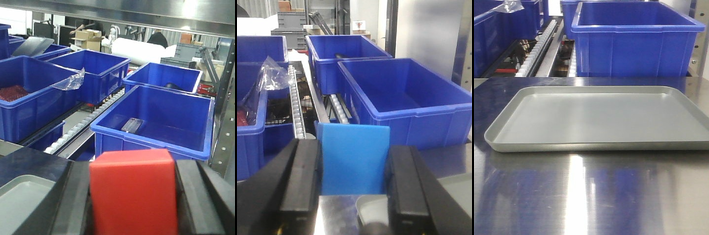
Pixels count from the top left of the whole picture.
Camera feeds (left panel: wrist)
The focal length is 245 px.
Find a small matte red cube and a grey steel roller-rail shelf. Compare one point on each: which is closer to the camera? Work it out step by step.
Small matte red cube: at (133, 184), depth: about 8.5 cm
Grey steel roller-rail shelf: at (229, 99), depth: about 74.2 cm
Compare the depths: 8.5 < 74.2
Closer: small matte red cube
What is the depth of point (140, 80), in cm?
139.5
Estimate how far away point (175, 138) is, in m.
1.062
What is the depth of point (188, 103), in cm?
110.6
